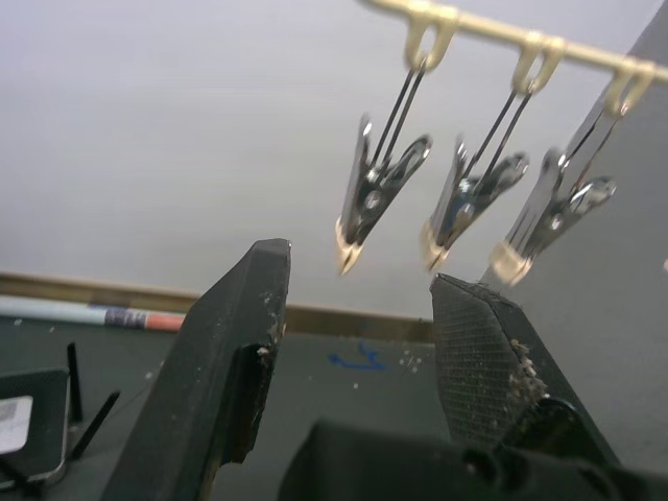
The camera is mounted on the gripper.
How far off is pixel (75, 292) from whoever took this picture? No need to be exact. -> 87cm
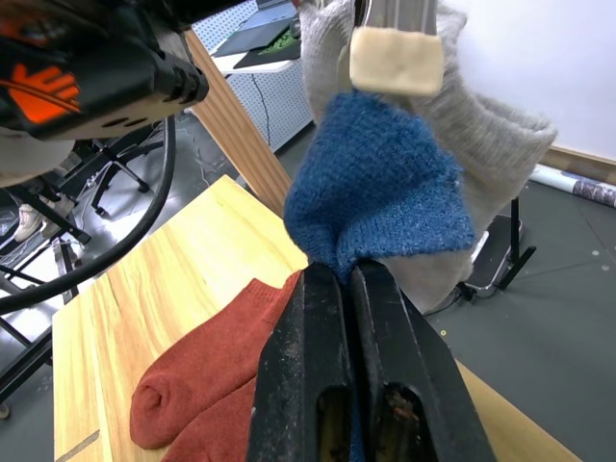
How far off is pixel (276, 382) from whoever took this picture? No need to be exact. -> 6cm
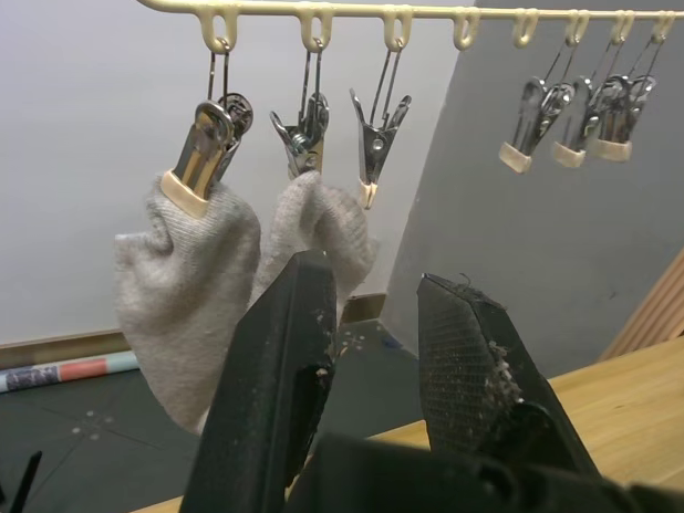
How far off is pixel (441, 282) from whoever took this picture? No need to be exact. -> 10cm
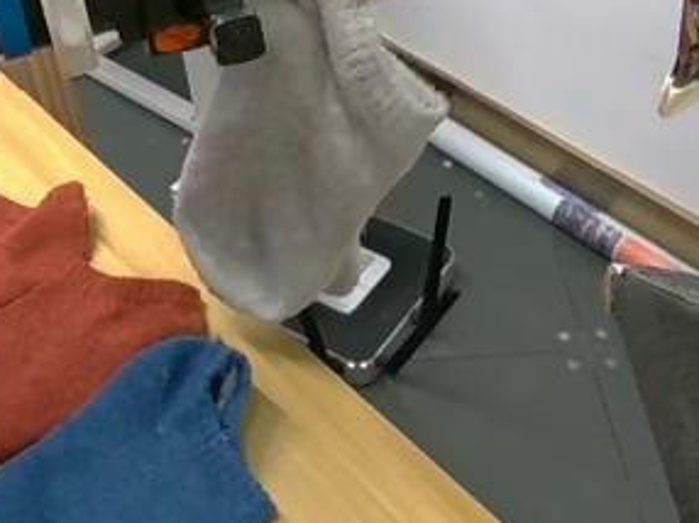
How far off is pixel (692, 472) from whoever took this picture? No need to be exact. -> 10cm
